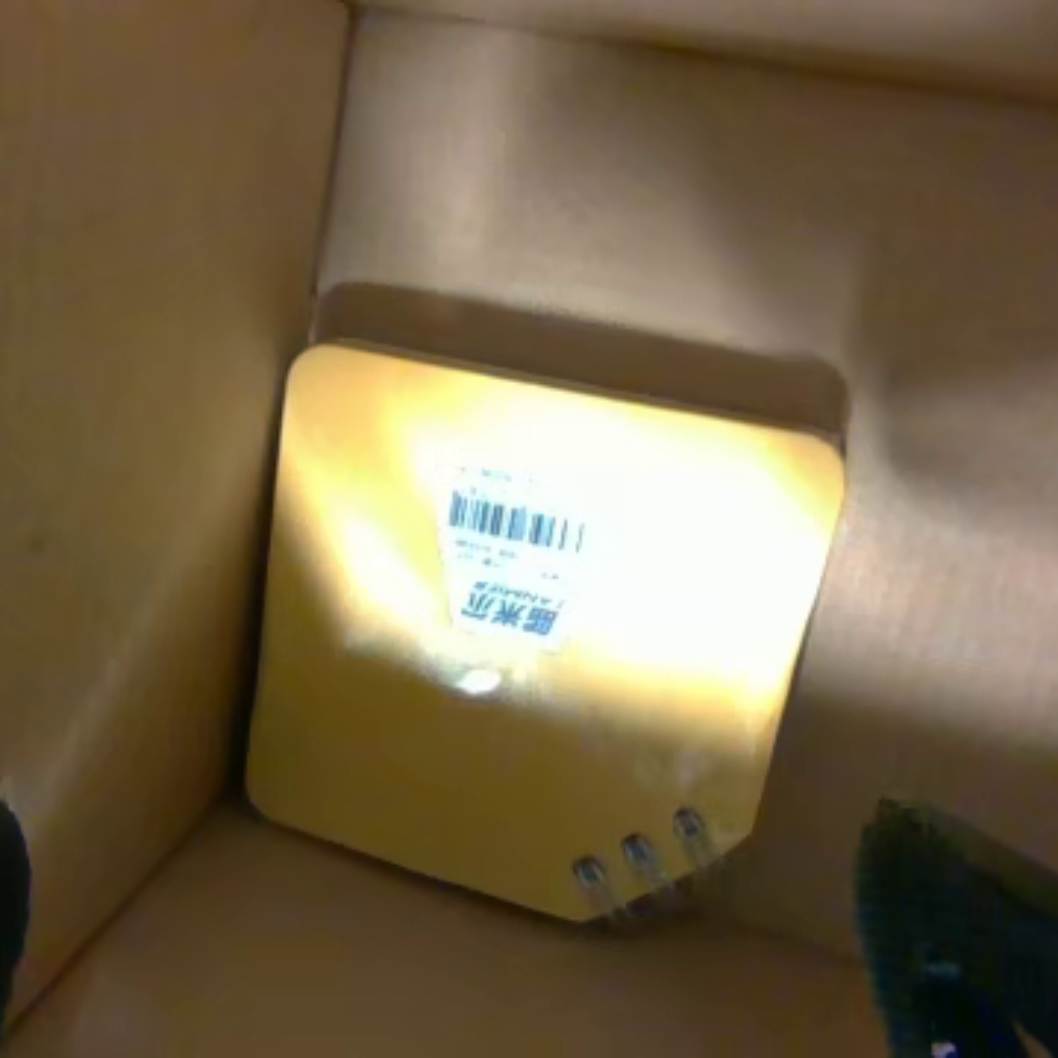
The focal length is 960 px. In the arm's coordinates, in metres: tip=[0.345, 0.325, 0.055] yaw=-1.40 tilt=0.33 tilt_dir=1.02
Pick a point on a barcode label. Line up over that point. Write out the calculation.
Barcode label: at (512, 524)
Spot straight below the gripper: (510, 695)
Error right in the picture ≈ 0.000 m
Error up in the picture ≈ 0.025 m
Picture right, in the arm's axes = (cos(yaw), sin(yaw)) = (cos(-1.40), sin(-1.40)) = (0.170, -0.985)
Picture up, in the arm's axes = (-sin(yaw), cos(yaw)) = (0.985, 0.170)
Move = error right * picture right + error up * picture up = 0.000 * (0.170, -0.985) + 0.025 * (0.985, 0.170) = (0.025, 0.004) m
Target = tip + move = (0.345, 0.325) + (0.025, 0.004) = (0.370, 0.329) m
Distance to move = sqrt(0.025^2 + 0.004^2) = 0.025 m
Lined up to begin with (within 0.02 m)? 0.025 >= 0.02, so no
